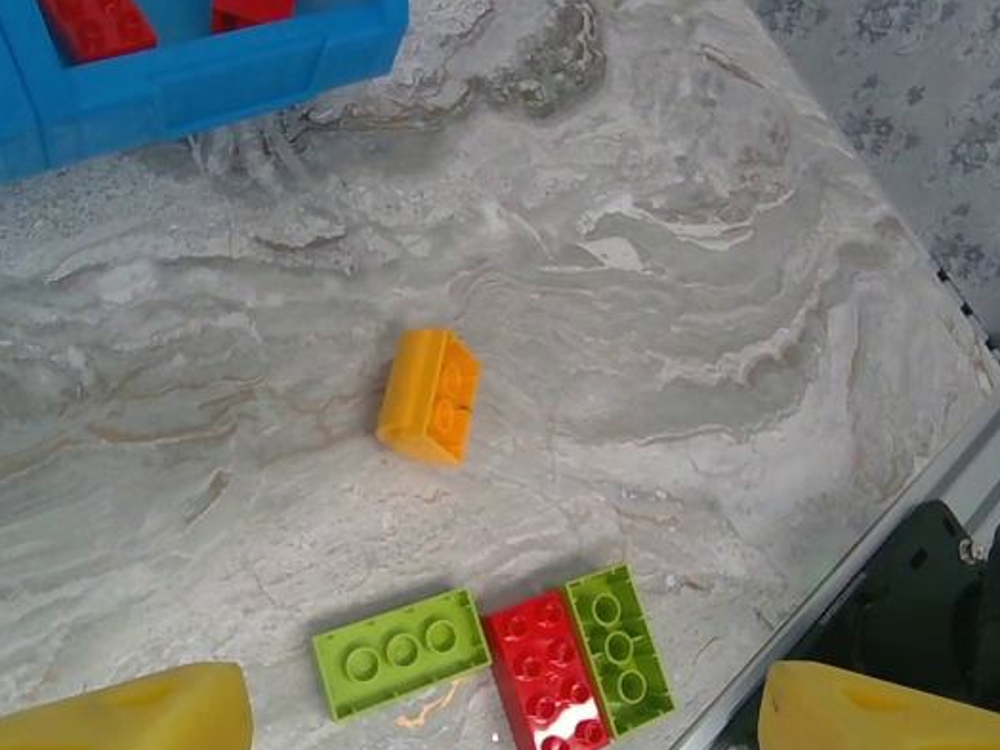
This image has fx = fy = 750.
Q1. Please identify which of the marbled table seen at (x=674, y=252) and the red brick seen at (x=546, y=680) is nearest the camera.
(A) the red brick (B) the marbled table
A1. A

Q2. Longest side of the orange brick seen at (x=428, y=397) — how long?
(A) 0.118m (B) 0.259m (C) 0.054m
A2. C

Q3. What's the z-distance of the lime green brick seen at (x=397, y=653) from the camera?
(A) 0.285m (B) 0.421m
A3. A

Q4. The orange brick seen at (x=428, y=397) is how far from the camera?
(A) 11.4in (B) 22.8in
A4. A

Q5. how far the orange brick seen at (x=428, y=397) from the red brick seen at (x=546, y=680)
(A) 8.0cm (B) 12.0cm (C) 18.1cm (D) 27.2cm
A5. B

